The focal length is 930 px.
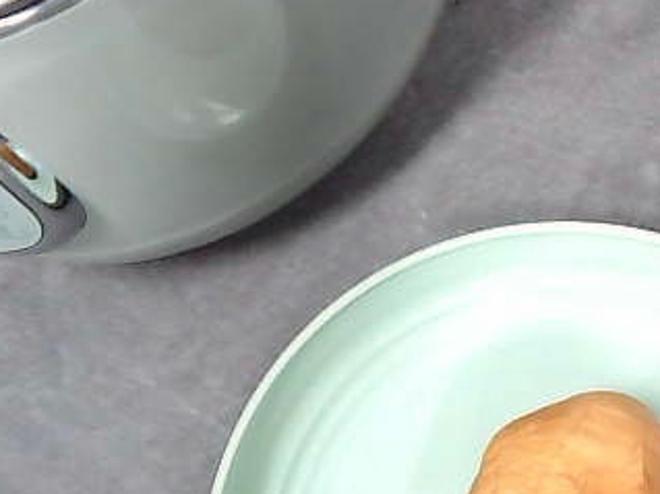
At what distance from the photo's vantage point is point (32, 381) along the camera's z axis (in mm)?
354

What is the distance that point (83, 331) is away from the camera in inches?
14.03

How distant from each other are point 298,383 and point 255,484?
35 millimetres

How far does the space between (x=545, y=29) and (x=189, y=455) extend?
0.662 ft

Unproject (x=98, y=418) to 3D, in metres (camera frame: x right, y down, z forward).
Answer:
(-0.084, 0.062, 0.338)

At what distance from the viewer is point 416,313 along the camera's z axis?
303 mm

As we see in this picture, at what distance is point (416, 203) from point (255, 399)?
3.79 inches

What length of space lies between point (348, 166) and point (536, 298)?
9.4 cm

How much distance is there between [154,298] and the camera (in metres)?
0.353

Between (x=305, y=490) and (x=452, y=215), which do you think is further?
(x=452, y=215)

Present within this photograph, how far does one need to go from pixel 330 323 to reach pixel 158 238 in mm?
66

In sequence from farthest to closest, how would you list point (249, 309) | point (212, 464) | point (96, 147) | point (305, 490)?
point (249, 309) > point (212, 464) > point (305, 490) > point (96, 147)

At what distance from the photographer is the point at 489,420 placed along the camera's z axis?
11.44 inches

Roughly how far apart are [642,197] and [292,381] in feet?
0.431

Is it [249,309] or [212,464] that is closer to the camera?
[212,464]

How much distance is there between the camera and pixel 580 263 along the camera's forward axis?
289 millimetres

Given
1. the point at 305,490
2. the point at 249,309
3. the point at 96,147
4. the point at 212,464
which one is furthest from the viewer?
the point at 249,309

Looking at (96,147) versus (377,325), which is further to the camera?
(377,325)

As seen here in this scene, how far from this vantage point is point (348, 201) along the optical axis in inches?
13.64

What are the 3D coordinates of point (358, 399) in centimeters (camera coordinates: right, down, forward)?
(0.9, 5.0, 30.2)

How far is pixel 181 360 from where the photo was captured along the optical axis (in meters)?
0.338

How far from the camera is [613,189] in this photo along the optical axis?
0.317 meters

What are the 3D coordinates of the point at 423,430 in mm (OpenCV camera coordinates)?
(30, 59, 295)
